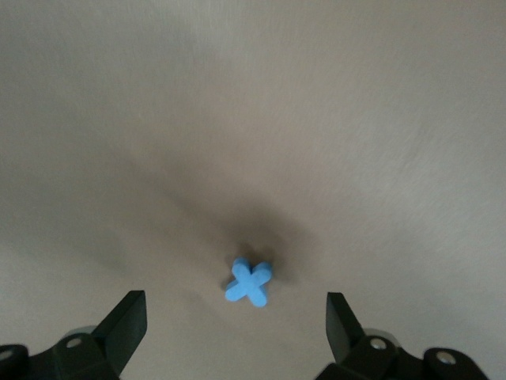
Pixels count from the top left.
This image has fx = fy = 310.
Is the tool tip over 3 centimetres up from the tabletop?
No
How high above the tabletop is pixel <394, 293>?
0.0 centimetres
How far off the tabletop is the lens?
16.4 centimetres
